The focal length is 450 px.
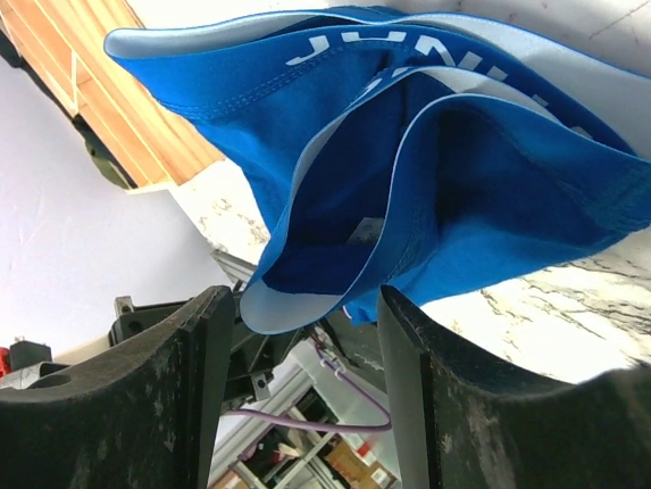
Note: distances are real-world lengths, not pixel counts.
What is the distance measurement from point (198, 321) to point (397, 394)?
5.1cm

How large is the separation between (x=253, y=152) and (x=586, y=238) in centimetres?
10.7

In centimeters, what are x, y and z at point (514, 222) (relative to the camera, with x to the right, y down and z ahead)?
(5.8, -0.7, 13.6)

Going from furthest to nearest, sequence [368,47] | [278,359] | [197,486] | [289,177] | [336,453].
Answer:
[336,453] > [278,359] > [289,177] > [368,47] > [197,486]

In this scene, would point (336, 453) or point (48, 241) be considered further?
point (336, 453)

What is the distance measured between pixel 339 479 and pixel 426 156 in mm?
2899

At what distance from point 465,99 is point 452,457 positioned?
0.072 meters

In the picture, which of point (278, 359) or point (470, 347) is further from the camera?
point (278, 359)

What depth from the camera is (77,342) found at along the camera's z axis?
71.9 centimetres

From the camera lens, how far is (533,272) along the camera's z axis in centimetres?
15.6

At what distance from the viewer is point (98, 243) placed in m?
0.716

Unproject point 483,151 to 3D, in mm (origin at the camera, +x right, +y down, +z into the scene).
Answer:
(46, -27, 129)

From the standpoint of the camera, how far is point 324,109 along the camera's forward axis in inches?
5.73

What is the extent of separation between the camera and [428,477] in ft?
0.254

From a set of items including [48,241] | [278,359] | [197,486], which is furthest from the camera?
[48,241]

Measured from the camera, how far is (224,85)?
0.430ft

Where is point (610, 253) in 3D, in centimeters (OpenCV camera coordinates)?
(8.6, 0.3, 13.4)

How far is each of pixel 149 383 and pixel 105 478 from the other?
0.016 meters

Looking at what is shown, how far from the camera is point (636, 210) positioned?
0.319 ft

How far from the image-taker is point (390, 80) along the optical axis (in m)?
0.117

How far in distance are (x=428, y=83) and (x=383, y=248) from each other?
0.050m

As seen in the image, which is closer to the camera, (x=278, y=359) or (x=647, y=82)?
(x=647, y=82)

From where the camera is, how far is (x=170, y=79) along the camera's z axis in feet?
0.426
